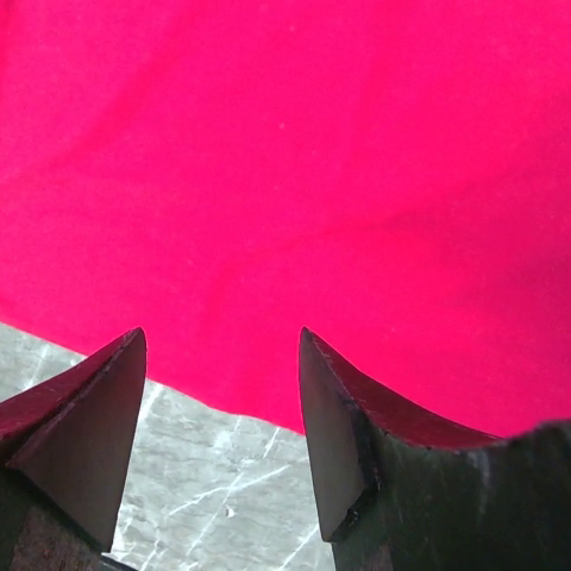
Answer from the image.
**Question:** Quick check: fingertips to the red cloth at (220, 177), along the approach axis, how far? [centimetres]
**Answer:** Roughly 12.6 centimetres ahead of the tips.

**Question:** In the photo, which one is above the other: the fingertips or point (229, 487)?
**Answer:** In the photo, the fingertips are above point (229, 487).

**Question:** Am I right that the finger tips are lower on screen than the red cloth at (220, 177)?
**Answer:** Yes.

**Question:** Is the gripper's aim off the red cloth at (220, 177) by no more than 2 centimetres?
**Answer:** No.

